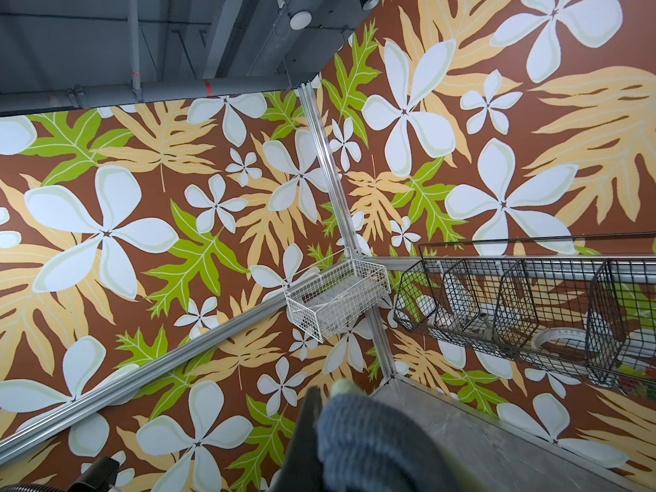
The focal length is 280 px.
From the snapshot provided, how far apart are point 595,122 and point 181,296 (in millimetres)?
819

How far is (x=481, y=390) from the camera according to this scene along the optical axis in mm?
722

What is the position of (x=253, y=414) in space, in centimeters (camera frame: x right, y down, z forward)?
(-20.0, 42.4, 74.2)

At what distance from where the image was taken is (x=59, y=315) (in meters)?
0.529

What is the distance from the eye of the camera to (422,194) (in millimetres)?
659

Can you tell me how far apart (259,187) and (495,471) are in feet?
2.709

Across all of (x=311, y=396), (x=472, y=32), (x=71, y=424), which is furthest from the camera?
(x=71, y=424)

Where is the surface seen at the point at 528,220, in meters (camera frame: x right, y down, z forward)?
(0.359, -0.043, 0.501)

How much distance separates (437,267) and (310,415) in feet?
2.093

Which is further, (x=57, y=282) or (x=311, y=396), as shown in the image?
(x=57, y=282)

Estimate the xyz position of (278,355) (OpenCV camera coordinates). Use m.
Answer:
(-0.142, 0.292, 0.787)

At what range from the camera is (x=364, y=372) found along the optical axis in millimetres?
964

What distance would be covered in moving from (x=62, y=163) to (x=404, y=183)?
0.734 metres

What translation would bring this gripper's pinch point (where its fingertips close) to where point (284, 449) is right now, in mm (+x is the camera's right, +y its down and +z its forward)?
(-122, 497, 698)

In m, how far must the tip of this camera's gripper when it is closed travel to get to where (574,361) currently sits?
0.520

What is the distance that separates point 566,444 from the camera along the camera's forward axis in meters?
0.592

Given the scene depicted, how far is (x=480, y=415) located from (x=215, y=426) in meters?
0.672

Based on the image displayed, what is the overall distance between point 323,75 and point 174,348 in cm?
78.1

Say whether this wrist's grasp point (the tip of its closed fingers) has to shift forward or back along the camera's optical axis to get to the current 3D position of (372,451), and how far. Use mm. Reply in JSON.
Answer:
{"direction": "back", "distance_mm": 30}

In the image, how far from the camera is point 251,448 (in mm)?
738

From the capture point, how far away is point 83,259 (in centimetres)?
55.3

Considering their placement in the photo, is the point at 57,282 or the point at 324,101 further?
the point at 324,101

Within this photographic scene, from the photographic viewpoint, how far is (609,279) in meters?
0.415

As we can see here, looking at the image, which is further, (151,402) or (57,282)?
(151,402)

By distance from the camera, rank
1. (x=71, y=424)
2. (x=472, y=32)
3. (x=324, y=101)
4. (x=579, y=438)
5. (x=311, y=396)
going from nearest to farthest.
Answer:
(x=311, y=396), (x=472, y=32), (x=71, y=424), (x=579, y=438), (x=324, y=101)

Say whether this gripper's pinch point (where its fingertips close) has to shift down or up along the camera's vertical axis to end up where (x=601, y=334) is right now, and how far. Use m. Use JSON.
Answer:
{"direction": "down", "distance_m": 0.076}

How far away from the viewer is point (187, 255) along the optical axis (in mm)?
663
